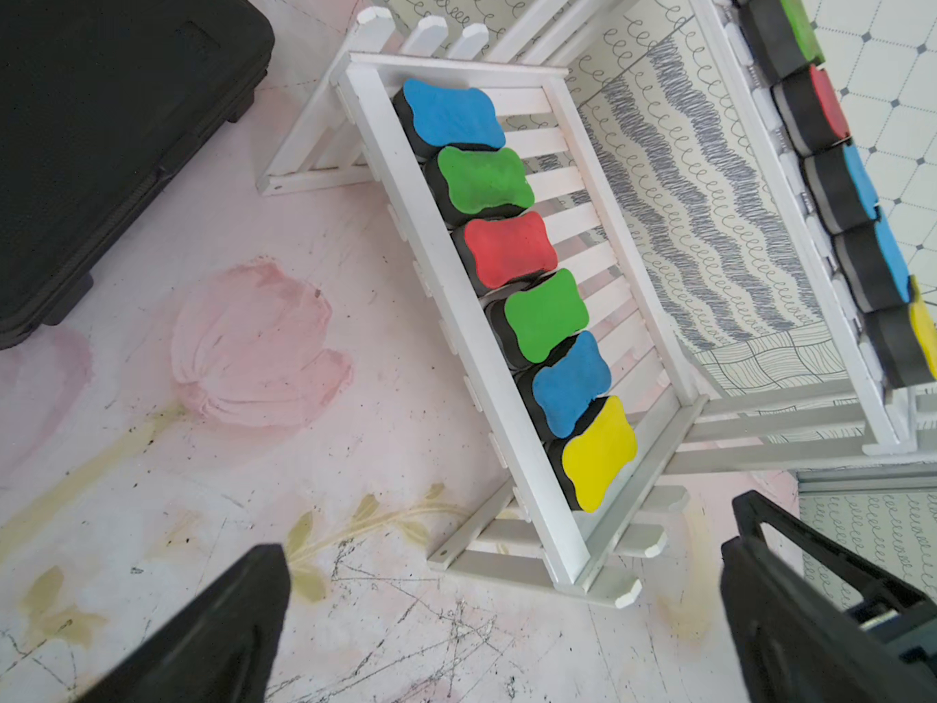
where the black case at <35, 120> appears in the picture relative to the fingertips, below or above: above
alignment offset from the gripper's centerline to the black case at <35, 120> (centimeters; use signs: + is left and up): +21, +6
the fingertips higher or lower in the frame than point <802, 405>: lower
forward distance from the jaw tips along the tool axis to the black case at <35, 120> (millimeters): 159
